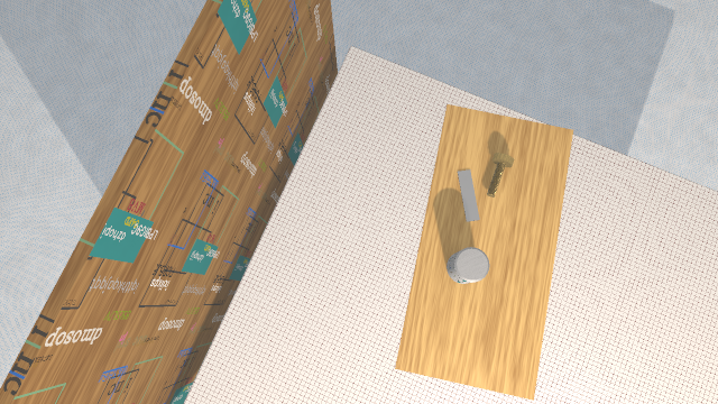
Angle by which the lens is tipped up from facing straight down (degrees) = 11
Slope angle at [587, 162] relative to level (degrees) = 0
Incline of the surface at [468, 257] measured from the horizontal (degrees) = 1
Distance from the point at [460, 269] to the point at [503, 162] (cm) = 29.3
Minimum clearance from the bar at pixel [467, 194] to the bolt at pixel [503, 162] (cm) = 2.8
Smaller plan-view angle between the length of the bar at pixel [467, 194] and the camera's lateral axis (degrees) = 82
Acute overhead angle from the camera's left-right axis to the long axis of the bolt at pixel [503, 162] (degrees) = 68
